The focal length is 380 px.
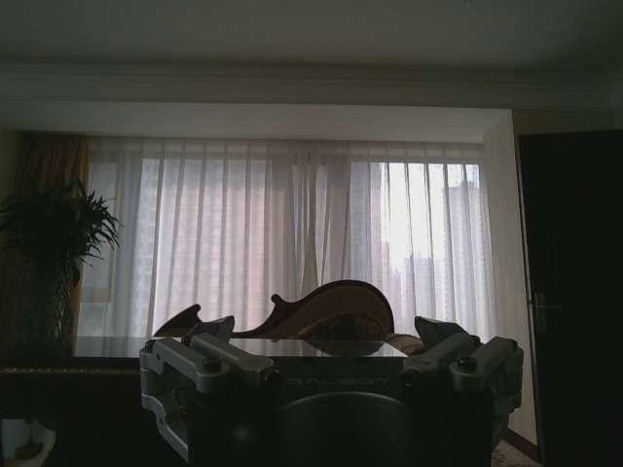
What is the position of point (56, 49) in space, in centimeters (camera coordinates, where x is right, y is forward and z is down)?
(-157.6, 235.6, -117.3)

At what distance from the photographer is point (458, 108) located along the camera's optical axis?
253.8cm

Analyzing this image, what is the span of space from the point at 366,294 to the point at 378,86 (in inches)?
55.08

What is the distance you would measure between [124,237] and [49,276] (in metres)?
0.846

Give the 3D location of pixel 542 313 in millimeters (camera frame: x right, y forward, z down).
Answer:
(1373, 2222, 456)

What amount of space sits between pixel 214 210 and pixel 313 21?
176.5 centimetres

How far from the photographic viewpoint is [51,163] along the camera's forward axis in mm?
3172

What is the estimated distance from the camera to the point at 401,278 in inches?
128.36

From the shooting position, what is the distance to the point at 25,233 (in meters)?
2.388

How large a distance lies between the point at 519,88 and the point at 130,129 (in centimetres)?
289.7

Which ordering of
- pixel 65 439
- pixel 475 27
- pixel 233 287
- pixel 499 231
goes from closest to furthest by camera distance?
pixel 65 439 → pixel 475 27 → pixel 499 231 → pixel 233 287

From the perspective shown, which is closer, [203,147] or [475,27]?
[475,27]

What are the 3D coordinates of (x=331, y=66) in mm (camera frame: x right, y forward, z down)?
(150, 2509, -1123)

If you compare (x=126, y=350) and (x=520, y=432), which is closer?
(x=126, y=350)

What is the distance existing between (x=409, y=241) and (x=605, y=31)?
1.861 metres

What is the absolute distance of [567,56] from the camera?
235.9 cm

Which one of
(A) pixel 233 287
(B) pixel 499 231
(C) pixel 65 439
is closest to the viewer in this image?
(C) pixel 65 439

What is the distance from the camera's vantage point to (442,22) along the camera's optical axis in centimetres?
206.9

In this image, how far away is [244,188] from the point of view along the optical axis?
10.945 feet

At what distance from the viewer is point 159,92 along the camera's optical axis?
8.228 feet

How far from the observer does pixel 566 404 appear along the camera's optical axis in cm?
213.3

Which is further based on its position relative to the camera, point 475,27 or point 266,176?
point 266,176

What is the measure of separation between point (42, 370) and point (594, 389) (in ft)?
8.540
